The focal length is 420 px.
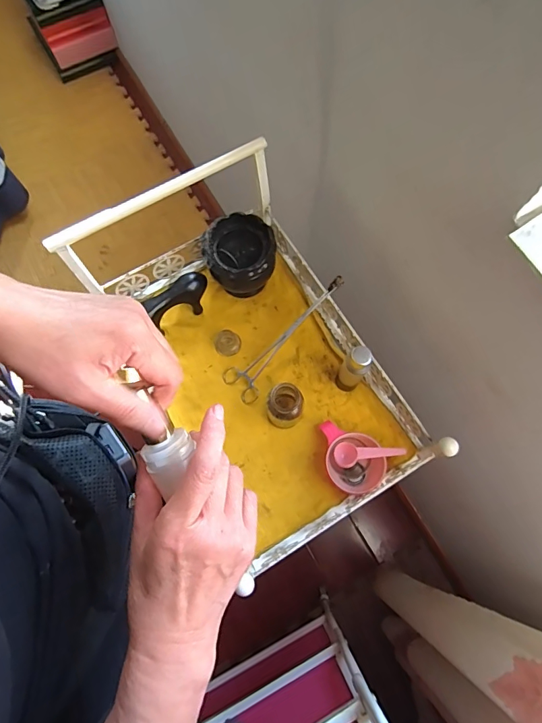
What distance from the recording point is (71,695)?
1.082ft

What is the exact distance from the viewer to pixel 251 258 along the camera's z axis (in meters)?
0.67

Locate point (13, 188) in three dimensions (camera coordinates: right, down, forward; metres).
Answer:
(-0.831, -0.559, 1.345)

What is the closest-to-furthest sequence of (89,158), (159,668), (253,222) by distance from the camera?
(159,668) → (253,222) → (89,158)

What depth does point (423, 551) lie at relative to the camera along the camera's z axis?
3.685 ft

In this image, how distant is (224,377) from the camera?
69.0cm

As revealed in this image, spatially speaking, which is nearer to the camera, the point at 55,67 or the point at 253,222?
the point at 253,222

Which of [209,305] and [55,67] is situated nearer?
[209,305]

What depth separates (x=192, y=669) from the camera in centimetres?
26.3

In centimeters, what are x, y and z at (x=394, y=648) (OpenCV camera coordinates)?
(29.5, 68.4, 99.3)

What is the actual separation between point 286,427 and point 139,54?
5.747 ft

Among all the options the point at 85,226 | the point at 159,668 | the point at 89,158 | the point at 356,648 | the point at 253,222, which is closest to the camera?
the point at 159,668

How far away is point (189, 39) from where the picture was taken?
1662mm

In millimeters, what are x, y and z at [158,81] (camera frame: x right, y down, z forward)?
(-489, -1209, 1801)

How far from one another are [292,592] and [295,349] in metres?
0.81

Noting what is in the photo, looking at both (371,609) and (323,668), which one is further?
(371,609)

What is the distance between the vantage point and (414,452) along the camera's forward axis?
631 mm

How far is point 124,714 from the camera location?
25.3 centimetres

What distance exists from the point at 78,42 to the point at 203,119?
55.8cm

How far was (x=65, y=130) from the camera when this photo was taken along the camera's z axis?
5.132 ft

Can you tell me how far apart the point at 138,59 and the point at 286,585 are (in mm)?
2000

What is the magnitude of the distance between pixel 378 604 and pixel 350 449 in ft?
2.29

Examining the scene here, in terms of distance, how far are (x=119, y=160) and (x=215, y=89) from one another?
593mm
